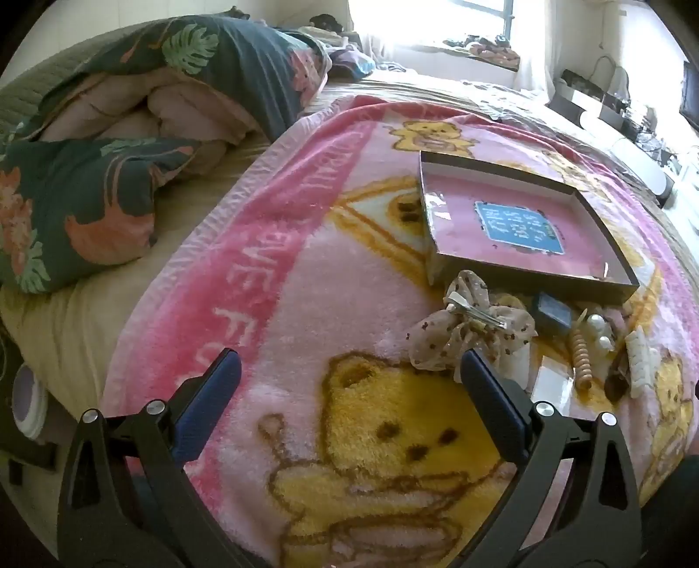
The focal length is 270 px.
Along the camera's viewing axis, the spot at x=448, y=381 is 7.0 inches out.
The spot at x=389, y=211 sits 12.6 inches from the camera.
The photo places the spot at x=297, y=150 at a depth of 17.0 inches.
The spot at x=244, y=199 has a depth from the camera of 13.5 inches.
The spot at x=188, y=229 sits 12.8 inches from the camera.
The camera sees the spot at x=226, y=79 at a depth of 12.0 inches.
